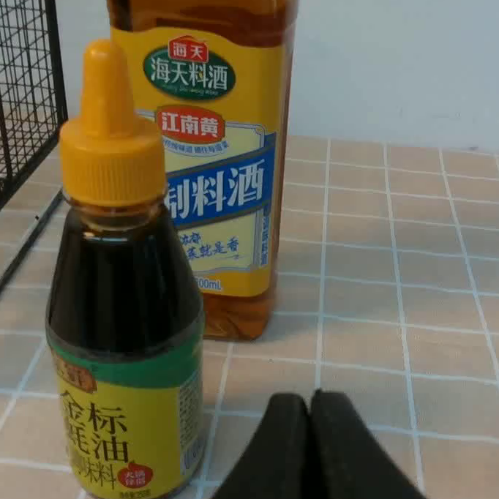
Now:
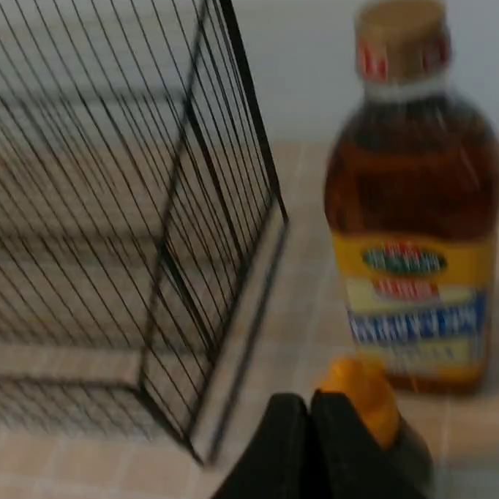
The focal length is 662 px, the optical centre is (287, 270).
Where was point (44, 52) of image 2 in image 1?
out of view
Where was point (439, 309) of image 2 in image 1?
[225, 169]
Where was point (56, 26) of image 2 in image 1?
out of view
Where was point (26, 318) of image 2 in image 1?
out of view
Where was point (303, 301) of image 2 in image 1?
hidden
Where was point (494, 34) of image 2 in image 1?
[298, 25]
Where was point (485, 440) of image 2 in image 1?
[262, 374]
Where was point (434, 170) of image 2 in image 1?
out of view
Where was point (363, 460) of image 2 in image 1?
on the gripper
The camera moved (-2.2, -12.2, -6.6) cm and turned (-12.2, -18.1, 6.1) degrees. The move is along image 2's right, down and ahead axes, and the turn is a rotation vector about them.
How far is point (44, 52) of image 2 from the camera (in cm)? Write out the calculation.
Match in image 1: out of view, so can't triangulate
Depth ≈ 58.9 cm
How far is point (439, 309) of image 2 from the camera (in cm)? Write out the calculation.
Match in image 1: (225, 169)
Lens distortion: small
Without the rotation = (225, 169) rotated by (12.2, 18.1, -6.1) degrees = (420, 9)
Parallax in y = 9 - 309 = -300 px
Pixels from centre = 9 - 270 = -261 px
Depth = (focal length × move down - pixels from centre × move ahead) / parallax = (662 × (-12.2) - (-261) × (-6.6)) / (-300) = (-8076.4 - 1722.6) / (-300) = -9799 / (-300) = 32.7 cm
